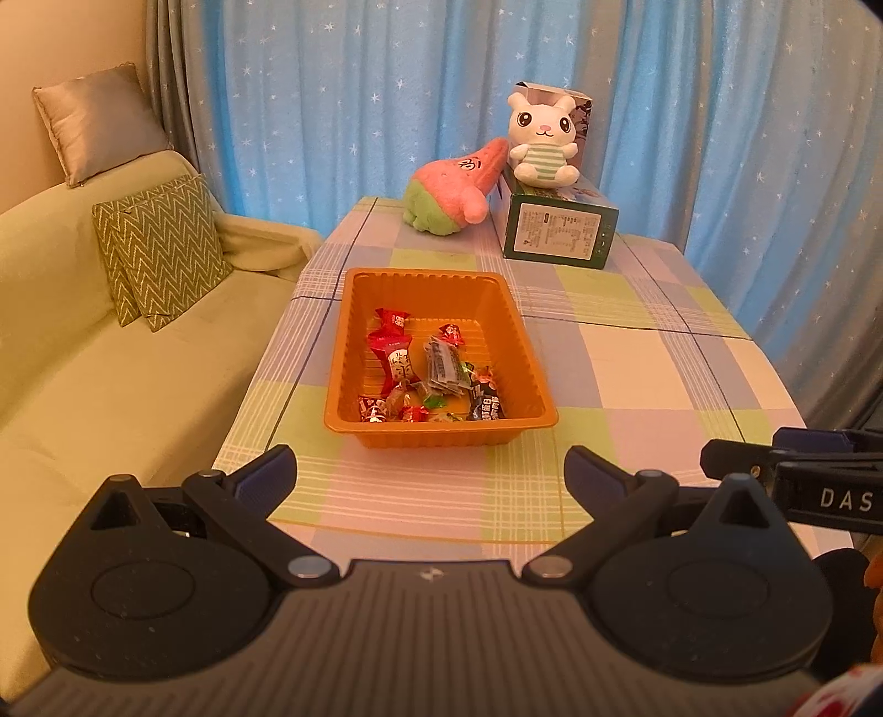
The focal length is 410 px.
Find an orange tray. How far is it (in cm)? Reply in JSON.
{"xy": [476, 302], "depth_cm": 56.6}
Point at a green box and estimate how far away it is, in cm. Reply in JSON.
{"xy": [565, 225], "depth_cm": 68.4}
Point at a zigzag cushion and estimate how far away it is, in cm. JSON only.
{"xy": [170, 252], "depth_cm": 100.2}
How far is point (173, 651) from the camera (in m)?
0.035
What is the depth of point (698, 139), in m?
0.711
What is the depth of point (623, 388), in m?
0.496
